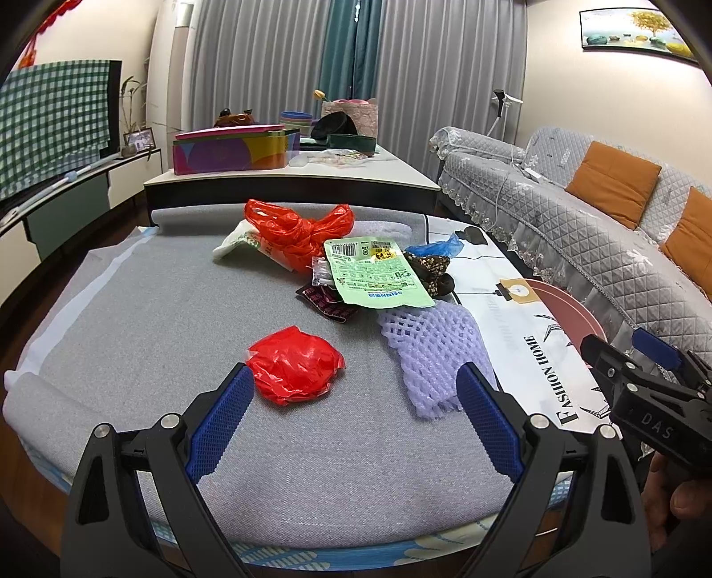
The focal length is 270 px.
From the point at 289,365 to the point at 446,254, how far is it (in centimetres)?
24.4

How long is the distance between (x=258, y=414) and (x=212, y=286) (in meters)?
0.19

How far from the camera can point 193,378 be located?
20.5cm

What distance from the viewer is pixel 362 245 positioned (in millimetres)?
328

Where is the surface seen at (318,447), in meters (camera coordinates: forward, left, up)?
(0.174, 0.027, -0.115)

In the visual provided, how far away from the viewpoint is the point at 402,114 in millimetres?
1919

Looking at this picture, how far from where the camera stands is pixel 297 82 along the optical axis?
169.7 cm

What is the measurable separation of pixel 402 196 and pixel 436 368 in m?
0.34

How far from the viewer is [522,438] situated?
2.38 inches

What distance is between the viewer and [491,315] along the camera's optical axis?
1.046 feet

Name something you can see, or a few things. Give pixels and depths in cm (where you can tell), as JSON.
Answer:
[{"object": "green packet", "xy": [374, 274], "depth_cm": 30.9}, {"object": "checked cloth", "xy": [49, 120]}, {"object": "purple foam net", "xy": [432, 351]}, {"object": "blue bag", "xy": [434, 247], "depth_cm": 34.2}, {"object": "crumpled red wrapper", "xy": [294, 369], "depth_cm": 20.3}, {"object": "red plastic bag", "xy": [298, 227], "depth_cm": 31.4}]

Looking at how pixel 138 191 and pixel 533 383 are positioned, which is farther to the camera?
pixel 138 191

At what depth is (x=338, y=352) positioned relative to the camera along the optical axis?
0.771ft

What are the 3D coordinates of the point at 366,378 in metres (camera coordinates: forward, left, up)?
(0.234, -0.009, -0.078)

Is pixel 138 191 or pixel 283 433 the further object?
pixel 138 191

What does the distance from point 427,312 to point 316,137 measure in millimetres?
772

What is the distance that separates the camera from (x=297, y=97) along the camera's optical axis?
5.820 feet

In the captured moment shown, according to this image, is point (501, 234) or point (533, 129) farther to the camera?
point (533, 129)
